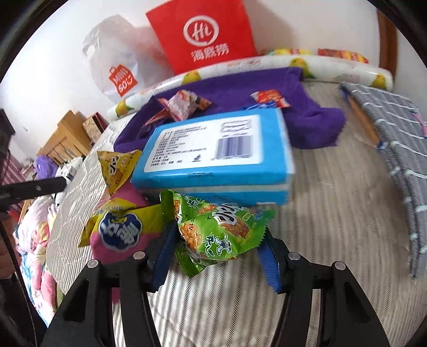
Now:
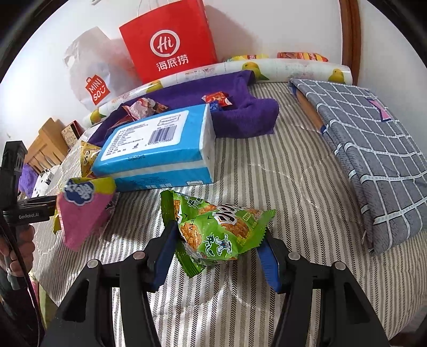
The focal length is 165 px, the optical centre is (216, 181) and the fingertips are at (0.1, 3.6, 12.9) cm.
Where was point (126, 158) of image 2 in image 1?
[185, 173]
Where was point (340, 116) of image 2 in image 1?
[398, 135]
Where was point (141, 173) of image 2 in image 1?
[202, 191]
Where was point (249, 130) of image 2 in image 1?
[316, 142]
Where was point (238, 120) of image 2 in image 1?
[307, 130]
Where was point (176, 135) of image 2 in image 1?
[256, 150]
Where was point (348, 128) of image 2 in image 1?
[406, 151]
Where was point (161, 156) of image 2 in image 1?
[238, 176]
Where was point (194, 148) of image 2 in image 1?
[281, 170]
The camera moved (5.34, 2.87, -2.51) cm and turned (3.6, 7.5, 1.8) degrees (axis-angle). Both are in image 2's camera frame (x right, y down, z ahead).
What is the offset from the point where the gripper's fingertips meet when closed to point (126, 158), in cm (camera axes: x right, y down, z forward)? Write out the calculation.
In image 1: (185, 173)
Lens distortion: too large to triangulate
Depth ≈ 15.8 cm
Right of the camera ≈ -9.8 cm
Down from the camera ≈ -2.6 cm
From the fingertips = (right, down, depth) − fingertips = (-9.8, -2.6, 15.8) − (0.1, 3.6, 12.9) = (-9.9, -6.2, 2.9) cm
Between the fingers? no
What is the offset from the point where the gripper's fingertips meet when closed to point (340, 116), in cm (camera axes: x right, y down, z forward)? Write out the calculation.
In image 1: (398, 135)
Lens distortion: too large to triangulate
Depth ≈ 16.7 cm
Right of the camera ≈ 17.2 cm
Down from the camera ≈ -9.0 cm
From the fingertips = (right, down, depth) − fingertips = (17.2, -9.0, 16.7) − (0.1, 3.6, 12.9) = (17.1, -12.6, 3.8) cm
Between the fingers? no
